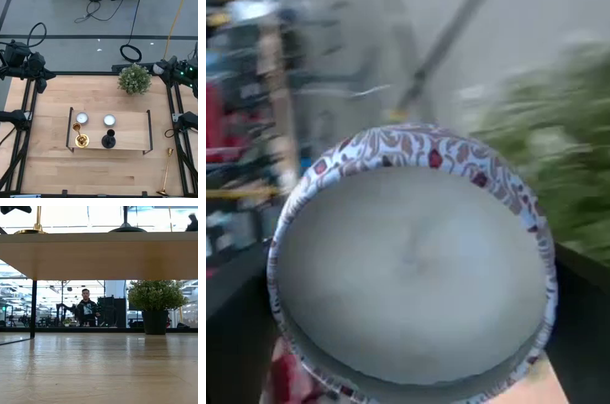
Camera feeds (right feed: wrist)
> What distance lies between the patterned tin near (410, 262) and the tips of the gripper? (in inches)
0.6 inches
